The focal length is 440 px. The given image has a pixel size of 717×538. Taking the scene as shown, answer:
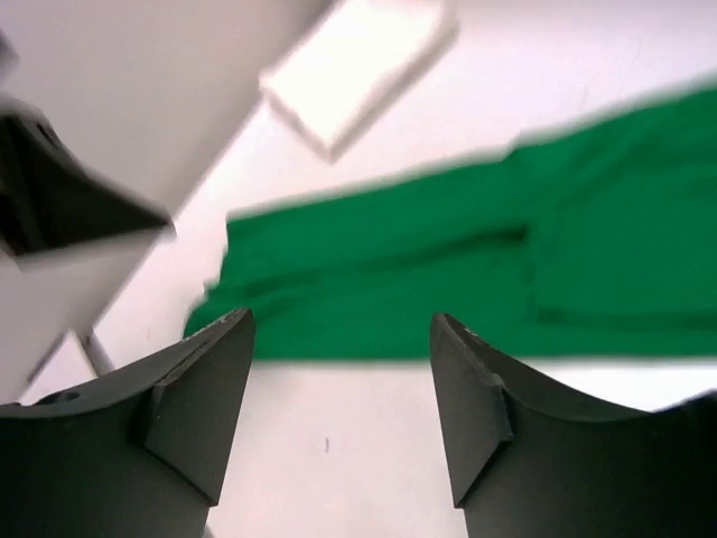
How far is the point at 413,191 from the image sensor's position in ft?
1.41

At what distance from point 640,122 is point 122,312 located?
0.64 m

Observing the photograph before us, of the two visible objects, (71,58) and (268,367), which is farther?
(71,58)

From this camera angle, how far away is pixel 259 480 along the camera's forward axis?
382 mm

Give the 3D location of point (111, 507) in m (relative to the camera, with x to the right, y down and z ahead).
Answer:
(-0.039, 0.036, 0.068)

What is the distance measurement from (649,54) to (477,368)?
1.312 feet

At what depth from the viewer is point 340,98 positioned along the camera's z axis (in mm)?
552

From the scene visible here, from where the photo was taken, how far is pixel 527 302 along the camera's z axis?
32.4 cm

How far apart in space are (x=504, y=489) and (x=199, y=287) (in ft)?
1.70

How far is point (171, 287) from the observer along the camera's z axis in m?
0.58

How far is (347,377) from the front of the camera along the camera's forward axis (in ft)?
1.24

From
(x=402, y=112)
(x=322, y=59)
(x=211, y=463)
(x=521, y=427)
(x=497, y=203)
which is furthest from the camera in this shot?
(x=322, y=59)

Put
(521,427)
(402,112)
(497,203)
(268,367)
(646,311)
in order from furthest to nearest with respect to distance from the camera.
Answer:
(402,112) → (268,367) → (497,203) → (646,311) → (521,427)

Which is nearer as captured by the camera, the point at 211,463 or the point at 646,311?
the point at 211,463

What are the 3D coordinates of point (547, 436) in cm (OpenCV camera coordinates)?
(2.6, 2.2, 6.1)

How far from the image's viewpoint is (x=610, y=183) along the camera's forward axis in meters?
0.33

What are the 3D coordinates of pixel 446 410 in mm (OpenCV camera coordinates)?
(25, 38, 124)

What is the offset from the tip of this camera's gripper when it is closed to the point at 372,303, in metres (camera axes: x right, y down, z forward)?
(0.019, 0.008, 0.249)

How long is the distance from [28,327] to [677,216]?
0.81m

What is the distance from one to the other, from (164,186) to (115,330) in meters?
0.23

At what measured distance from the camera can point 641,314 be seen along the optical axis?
0.926 feet

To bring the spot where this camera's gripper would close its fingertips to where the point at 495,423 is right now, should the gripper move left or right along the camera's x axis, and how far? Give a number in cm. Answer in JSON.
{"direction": "right", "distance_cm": 3.2}

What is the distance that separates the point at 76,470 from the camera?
57 millimetres

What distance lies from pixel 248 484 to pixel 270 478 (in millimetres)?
26

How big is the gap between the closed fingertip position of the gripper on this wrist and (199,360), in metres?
0.06

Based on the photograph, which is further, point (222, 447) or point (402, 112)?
point (402, 112)

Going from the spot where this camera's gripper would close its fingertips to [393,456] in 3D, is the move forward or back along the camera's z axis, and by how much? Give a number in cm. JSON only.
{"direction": "forward", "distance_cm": 17.9}
